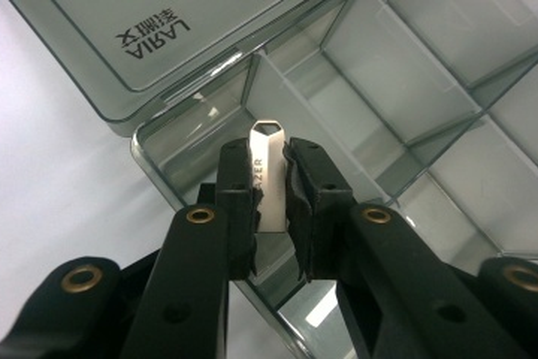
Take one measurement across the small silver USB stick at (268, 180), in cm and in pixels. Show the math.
True span ~ 3.3 cm
Opposite edges: (267, 120), (269, 230)
Apparent span = sqrt((269 - 267)**2 + (230 - 120)**2) = 110 px
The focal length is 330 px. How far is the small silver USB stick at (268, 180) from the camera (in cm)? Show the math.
Depth = focal length * true span / apparent span = 330 * 3.3 / 110 = 9.9 cm
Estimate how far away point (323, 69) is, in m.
0.151
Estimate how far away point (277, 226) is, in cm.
9.7
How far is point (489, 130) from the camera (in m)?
0.111
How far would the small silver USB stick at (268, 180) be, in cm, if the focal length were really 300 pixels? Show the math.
Depth = focal length * true span / apparent span = 300 * 3.3 / 110 = 9.0 cm
